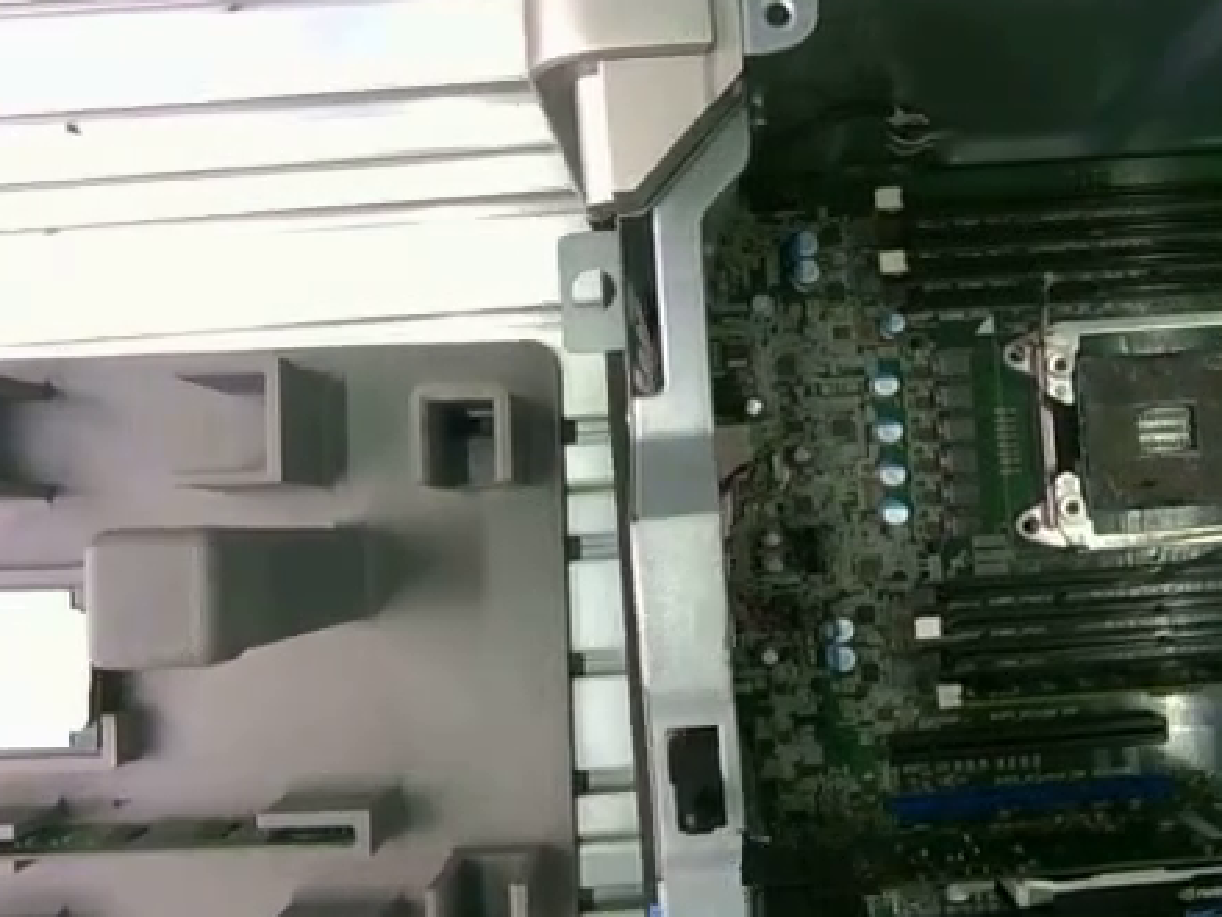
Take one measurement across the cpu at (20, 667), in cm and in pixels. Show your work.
True span: about 5.1 cm
Opposite edges: (20, 590), (20, 751)
Span in the image = 751 - 590 = 161 px
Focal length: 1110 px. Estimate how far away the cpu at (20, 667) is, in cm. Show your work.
Depth = focal length * true span / span in the image = 1110 * 5.1 / 161 = 35.2 cm
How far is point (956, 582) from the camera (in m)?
0.354
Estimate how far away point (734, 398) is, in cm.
35.9
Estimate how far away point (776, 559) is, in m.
0.348
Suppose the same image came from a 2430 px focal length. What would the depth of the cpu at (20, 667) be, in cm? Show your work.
Depth = focal length * true span / span in the image = 2430 * 5.1 / 161 = 77.0 cm
